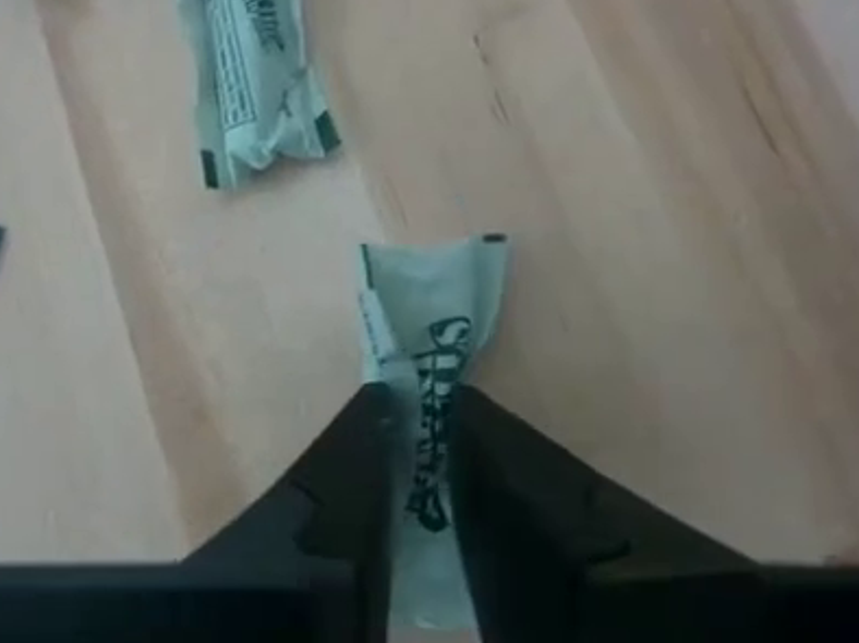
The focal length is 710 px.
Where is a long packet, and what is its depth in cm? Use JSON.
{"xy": [430, 288], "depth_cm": 11.1}
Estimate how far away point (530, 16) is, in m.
0.120
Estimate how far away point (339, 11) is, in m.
0.123
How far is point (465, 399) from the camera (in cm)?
10.1
